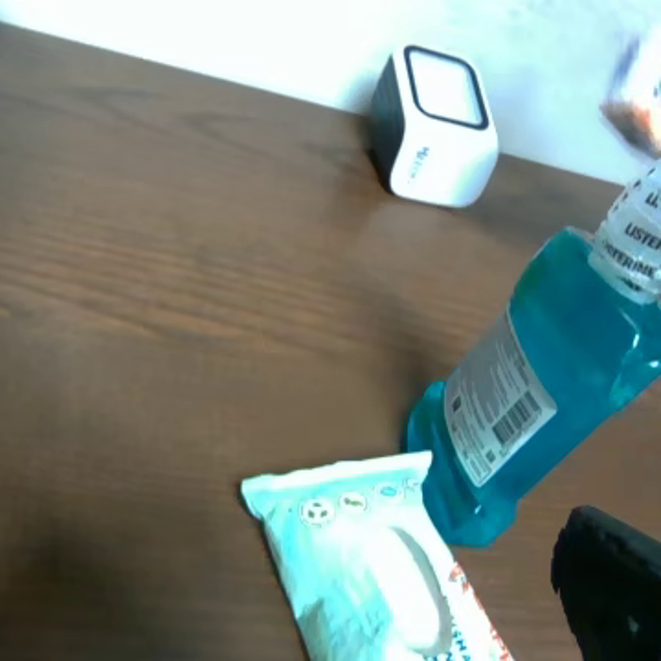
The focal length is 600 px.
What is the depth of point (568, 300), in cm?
21.6
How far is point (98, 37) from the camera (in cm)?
51.9
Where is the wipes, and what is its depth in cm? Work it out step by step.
Pixel: (380, 570)
Opposite edges: (291, 605), (444, 543)
Apparent size = sqrt((444 - 291)^2 + (605 - 543)^2) = 165 px
Actual size ≈ 6.2 cm
Distance = focal length * actual size / apparent size = 600 * 6.2 / 165 = 22.5 cm
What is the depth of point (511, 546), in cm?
27.9
